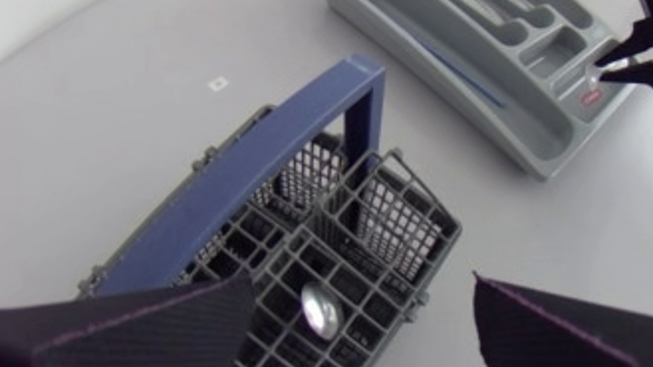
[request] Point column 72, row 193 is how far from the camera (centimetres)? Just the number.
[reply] 38.8
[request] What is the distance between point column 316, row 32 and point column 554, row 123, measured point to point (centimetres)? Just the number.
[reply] 28.7
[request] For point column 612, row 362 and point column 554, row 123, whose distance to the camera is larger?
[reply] point column 554, row 123
